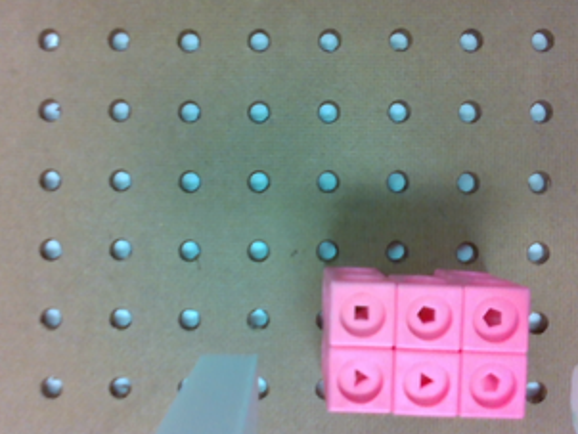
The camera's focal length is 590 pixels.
1. From this vantage point, how far off is the spot at (x=557, y=190) (centimetres)?
Measured from the camera, the spot at (x=557, y=190) is 21 cm away.
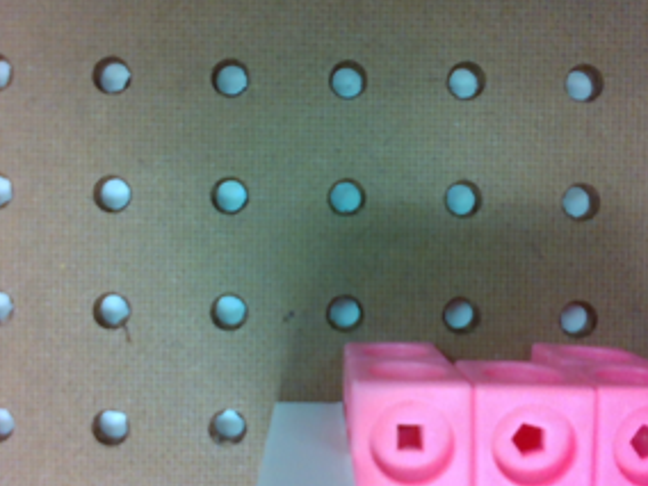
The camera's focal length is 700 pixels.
2. From this vantage point, how far off is the spot at (x=507, y=284) (centimetres)?
Measured from the camera, the spot at (x=507, y=284) is 15 cm away.
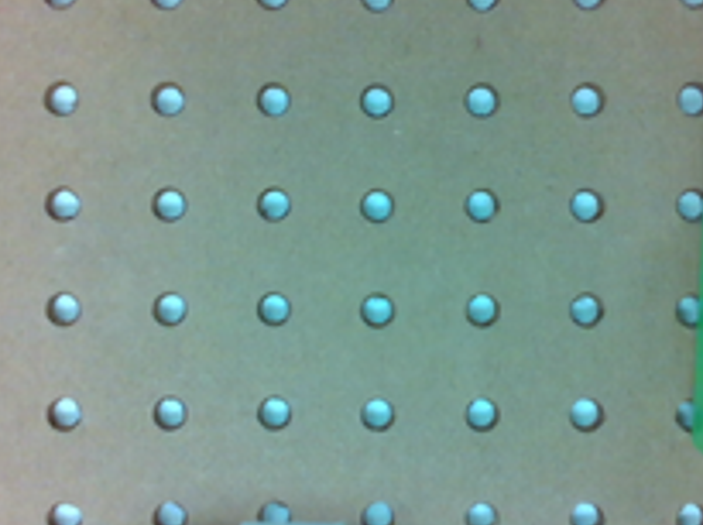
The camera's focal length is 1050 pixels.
3. From this vantage point, how far off is the spot at (x=258, y=63) (centimetres)?
Measured from the camera, the spot at (x=258, y=63) is 26 cm away.
